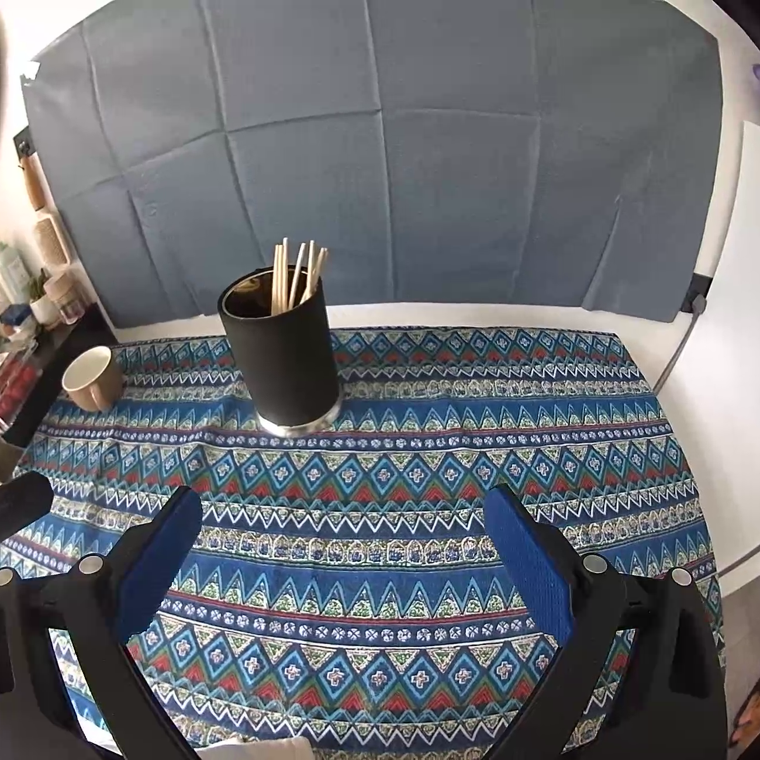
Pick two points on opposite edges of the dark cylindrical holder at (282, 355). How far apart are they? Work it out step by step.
Actual size ~ 19.2 cm
Edge pixels: (265, 269), (294, 436)
Size in the image = sqrt((294 - 265)**2 + (436 - 269)**2) = 169 px
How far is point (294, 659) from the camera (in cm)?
24.3
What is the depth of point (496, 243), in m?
0.456
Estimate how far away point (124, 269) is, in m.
0.547
